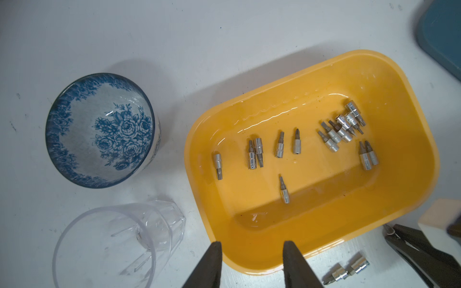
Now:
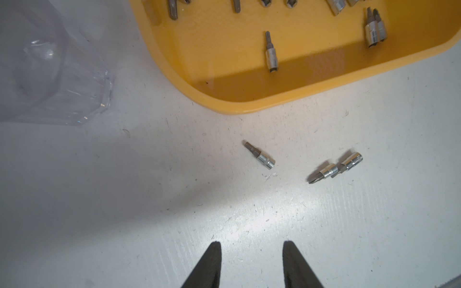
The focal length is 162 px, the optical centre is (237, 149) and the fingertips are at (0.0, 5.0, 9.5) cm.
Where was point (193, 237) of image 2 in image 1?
out of view
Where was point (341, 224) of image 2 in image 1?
out of view
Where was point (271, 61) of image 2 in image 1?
[285, 199]
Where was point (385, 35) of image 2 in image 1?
[377, 161]
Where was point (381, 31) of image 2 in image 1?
[373, 159]
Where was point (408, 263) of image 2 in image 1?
out of view
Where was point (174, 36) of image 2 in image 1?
[218, 188]
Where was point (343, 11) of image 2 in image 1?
[340, 147]
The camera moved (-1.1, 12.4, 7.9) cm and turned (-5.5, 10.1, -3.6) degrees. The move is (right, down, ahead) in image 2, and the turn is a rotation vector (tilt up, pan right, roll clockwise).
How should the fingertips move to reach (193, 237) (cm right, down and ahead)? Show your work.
In image 1: out of view, so can't triangulate
Depth ~ 15.8 cm
Right of the camera ~ -4.4 cm
Down from the camera ~ 8.1 cm
Offset = (right, down, depth) - fingertips = (-4.4, 8.1, 15.8) - (0.0, 5.0, 9.5) = (-4.4, 3.1, 6.3) cm
Between the fingers? no
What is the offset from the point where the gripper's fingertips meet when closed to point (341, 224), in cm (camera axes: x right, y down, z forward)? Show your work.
In image 1: out of view, so can't triangulate
Depth ~ 18.7 cm
Right of the camera ~ 11.9 cm
Down from the camera ~ 8.1 cm
Offset = (right, down, depth) - fingertips = (11.9, 8.1, 18.7) - (0.0, 5.0, 9.5) = (11.9, 3.1, 9.2) cm
Between the fingers? no
